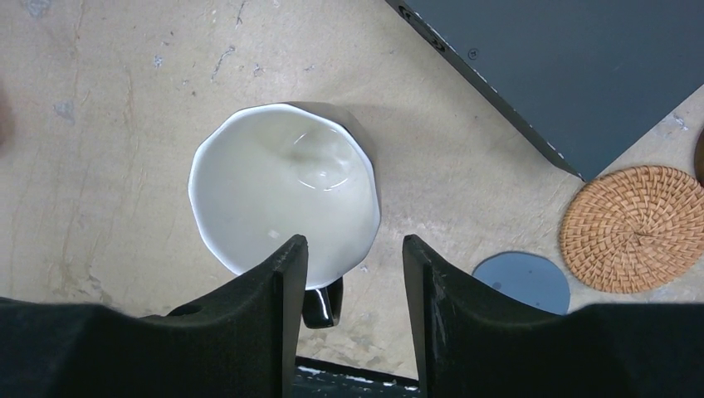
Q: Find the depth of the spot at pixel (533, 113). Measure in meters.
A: 0.197 meters
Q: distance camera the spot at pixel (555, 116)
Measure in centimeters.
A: 19.7 centimeters
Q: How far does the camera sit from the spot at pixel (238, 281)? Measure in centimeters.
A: 9.6 centimeters
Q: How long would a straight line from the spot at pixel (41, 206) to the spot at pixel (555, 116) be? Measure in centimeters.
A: 38.4 centimeters
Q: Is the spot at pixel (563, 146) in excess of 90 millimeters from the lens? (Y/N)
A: Y
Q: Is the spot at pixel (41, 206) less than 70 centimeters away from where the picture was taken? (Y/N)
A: Y
